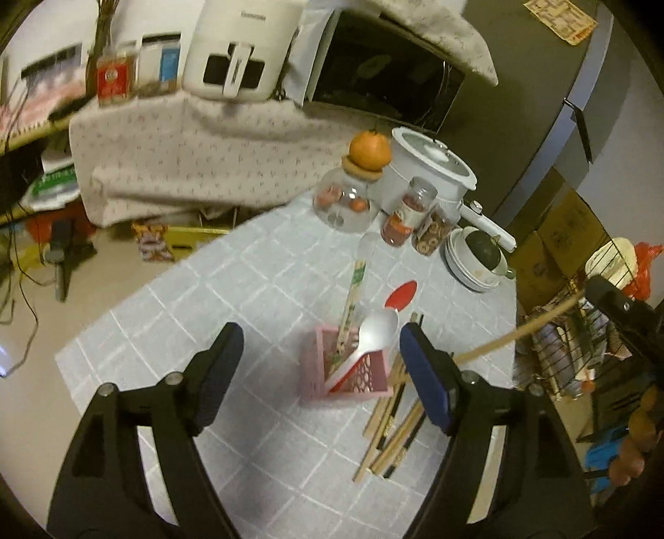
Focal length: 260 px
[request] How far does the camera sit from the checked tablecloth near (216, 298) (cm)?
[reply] 33.3 centimetres
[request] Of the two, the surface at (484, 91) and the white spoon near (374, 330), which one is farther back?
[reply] the surface at (484, 91)
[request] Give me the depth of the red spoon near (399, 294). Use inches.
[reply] 9.8 inches
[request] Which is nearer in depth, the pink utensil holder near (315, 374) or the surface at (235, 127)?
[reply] the pink utensil holder near (315, 374)
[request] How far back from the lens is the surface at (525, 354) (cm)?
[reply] 54.4 centimetres
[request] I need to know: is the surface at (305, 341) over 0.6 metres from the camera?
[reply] nope
